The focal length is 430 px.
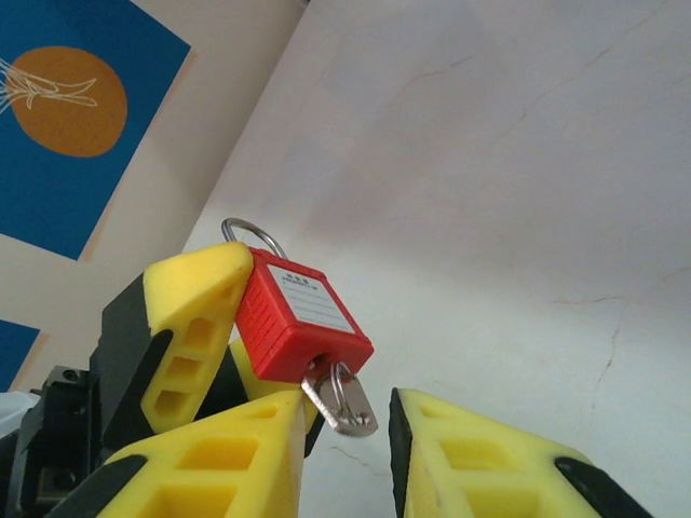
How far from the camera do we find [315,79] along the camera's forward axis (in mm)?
619

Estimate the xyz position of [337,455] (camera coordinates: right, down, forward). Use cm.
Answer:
(-0.4, 14.6, 31.2)

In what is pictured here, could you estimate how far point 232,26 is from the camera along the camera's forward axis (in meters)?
0.76

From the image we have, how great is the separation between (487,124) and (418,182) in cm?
7.2

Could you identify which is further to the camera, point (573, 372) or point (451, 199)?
point (451, 199)

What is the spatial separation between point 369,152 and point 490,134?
5.53 inches

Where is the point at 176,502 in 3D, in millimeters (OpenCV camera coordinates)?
(-24, 35, 60)

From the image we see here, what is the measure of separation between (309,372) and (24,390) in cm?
76.3

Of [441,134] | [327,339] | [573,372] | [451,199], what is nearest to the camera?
[327,339]

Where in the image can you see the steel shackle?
[243,232]

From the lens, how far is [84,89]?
25.62 inches

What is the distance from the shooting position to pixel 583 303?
23.3cm

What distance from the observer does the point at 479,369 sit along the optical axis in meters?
0.26

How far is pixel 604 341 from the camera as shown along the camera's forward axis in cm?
21.8

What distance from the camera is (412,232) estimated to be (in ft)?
1.15

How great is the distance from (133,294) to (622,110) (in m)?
0.29

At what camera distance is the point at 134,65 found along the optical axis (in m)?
0.68

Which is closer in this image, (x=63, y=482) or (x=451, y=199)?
(x=63, y=482)
